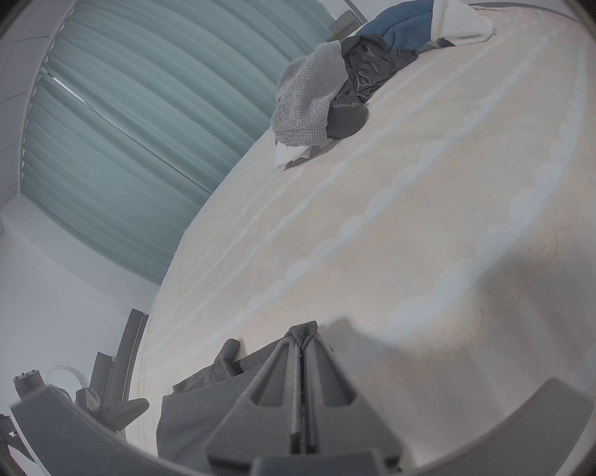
Query: Work out how far the spot at pixel (197, 271) is from the camera's viewpoint.
A) 39.3 centimetres
B) 22.5 centimetres
Result: A
Query: Calculate the distance from the spot at pixel (193, 121) to the spot at pixel (192, 347).
A) 42.0 centimetres
B) 79.3 centimetres
C) 149.5 centimetres
Result: C
Query: depth of the spot at pixel (193, 121)
A) 110.1 centimetres
B) 73.7 centimetres
Result: A
Query: How far back from the lens is the spot at pixel (309, 309)?
A) 12.2 centimetres
B) 23.9 centimetres
Result: A
Query: What's the distance to the spot at pixel (228, 95) from the camera position?
A) 63.9 centimetres
B) 38.9 centimetres
C) 23.7 centimetres
D) 104.9 centimetres
Result: D
